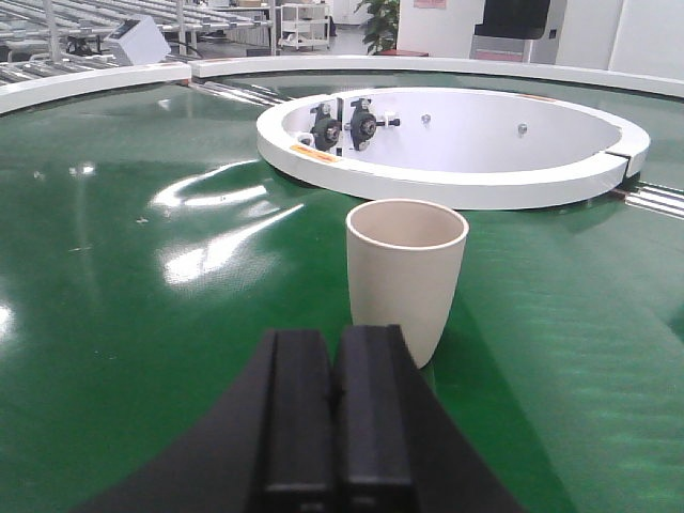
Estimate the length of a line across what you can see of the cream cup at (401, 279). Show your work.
Actual size ≈ 7.0 cm
Edges: (348, 267), (454, 291)
Size in pixels = √((454 - 348)² + (291 - 267)²) = 109 px
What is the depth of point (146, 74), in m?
1.258
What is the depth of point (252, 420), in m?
0.086
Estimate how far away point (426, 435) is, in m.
0.085
